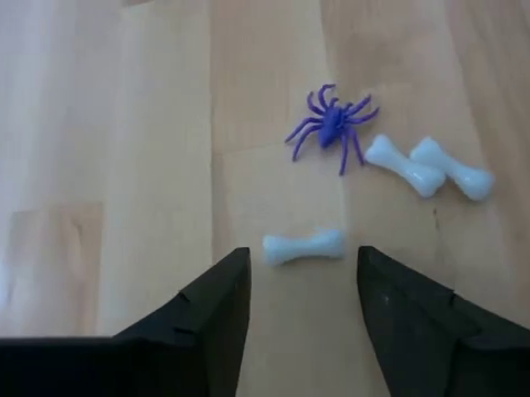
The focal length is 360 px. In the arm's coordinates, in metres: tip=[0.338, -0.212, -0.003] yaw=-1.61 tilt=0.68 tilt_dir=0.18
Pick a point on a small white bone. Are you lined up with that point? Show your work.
Small white bone: pixel (303, 245)
Spot straight below the gripper: (305, 265)
Gap right in the image ≈ -0.001 m
Gap up in the image ≈ 0.006 m
Image right, in the arm's axes = (cos(yaw), sin(yaw)) = (cos(-1.61), sin(-1.61)) = (-0.039, -0.999)
Image up, in the arm's axes = (-sin(yaw), cos(yaw)) = (0.999, -0.039)
Move = gap right × image right + gap up × image up = -0.001 × (-0.039, -0.999) + 0.006 × (0.999, -0.039) = (0.006, 0.001) m
Goal = tip + move = (0.338, -0.212) + (0.006, 0.001) = (0.344, -0.211) m
Length of the move = √(0.006² + 0.001²) = 0.006 m
Lined up (within 0.02 m)? 0.006 < 0.02, so yes
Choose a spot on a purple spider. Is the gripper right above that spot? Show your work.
Purple spider: pixel (331, 122)
Spot straight below the gripper: (305, 265)
Gap right in the image ≈ 0.010 m
Gap up in the image ≈ 0.046 m
Image right, in the arm's axes = (cos(yaw), sin(yaw)) = (cos(-1.61), sin(-1.61)) = (-0.039, -0.999)
Image up, in the arm's axes = (-sin(yaw), cos(yaw)) = (0.999, -0.039)
Move = gap right × image right + gap up × image up = 0.010 × (-0.039, -0.999) + 0.046 × (0.999, -0.039) = (0.046, -0.012) m
Goal = tip + move = (0.338, -0.212) + (0.046, -0.012) = (0.384, -0.224) m
Length of the move = √(0.046² + (-0.012)²) = 0.048 m
Lined up (within 0.02 m)? 0.048 ≥ 0.02, so no
